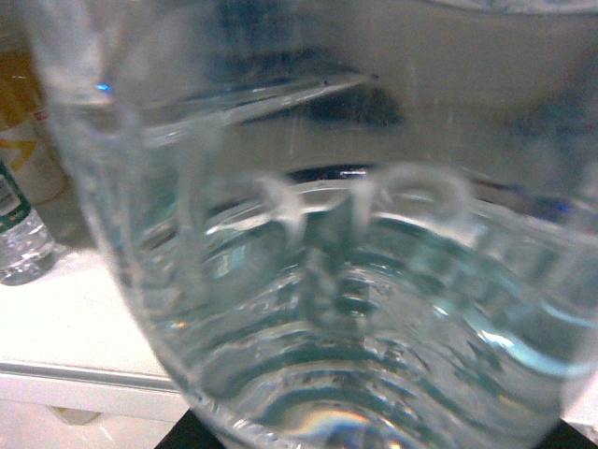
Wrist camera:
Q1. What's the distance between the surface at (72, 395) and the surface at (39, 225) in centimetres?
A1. 15.9

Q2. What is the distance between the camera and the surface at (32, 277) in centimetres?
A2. 35.2

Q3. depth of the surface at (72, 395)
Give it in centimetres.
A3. 28.1

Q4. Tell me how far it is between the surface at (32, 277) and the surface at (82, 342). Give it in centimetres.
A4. 9.9

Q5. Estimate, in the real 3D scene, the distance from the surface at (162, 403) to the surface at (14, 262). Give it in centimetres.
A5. 20.1

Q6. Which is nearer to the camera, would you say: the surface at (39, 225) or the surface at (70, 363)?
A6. surface at (70, 363)

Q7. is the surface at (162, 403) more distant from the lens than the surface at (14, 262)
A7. No

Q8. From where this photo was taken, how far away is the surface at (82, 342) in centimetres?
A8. 30.9

